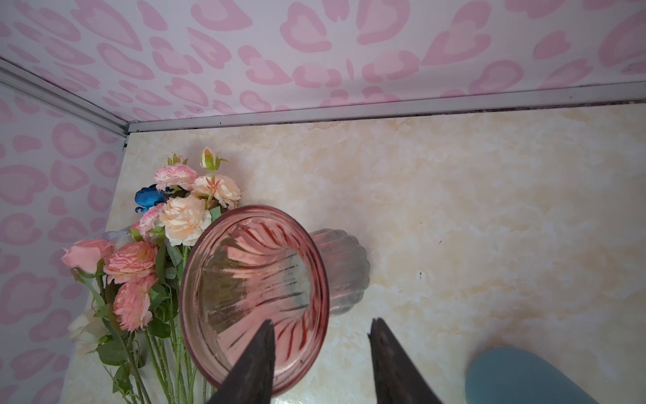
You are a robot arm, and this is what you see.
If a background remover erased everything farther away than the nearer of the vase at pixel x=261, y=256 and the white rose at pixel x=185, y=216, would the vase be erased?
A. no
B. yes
A
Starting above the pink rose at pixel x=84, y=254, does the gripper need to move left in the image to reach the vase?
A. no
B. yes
A
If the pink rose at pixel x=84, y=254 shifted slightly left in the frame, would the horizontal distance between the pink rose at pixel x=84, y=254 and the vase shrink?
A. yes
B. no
B
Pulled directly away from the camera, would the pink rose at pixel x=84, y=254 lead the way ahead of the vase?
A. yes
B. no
A
